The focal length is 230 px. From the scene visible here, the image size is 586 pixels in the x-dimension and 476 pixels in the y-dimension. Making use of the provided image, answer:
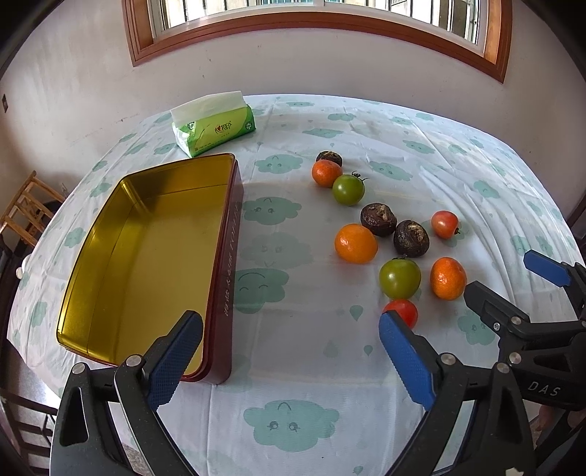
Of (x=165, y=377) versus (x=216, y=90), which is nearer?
(x=165, y=377)

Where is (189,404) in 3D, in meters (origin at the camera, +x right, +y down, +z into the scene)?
(-0.082, 0.124, 0.135)

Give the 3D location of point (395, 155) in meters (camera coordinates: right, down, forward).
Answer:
(0.169, -0.153, 0.318)

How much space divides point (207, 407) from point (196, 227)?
18.9 cm

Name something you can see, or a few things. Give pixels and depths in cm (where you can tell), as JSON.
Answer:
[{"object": "green tissue pack", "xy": [214, 126], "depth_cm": 31.9}, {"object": "wooden stool", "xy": [26, 212]}, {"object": "cloud-print tablecloth", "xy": [293, 421], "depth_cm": 13.0}]

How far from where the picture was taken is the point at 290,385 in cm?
14.7

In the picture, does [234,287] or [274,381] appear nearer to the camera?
[274,381]

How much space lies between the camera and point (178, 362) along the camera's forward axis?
0.251 feet

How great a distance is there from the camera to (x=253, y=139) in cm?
35.6

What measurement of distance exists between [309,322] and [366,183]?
7.68 inches

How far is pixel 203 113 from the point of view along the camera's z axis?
30.3 cm

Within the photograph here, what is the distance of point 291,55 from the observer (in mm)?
567

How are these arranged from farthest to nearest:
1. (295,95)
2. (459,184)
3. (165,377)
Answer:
(295,95)
(459,184)
(165,377)

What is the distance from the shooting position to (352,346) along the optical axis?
0.163 meters

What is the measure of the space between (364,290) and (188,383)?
6.79 inches

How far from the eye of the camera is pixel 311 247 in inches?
8.69

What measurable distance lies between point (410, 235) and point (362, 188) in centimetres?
7.4

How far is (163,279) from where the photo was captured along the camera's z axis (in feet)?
0.666
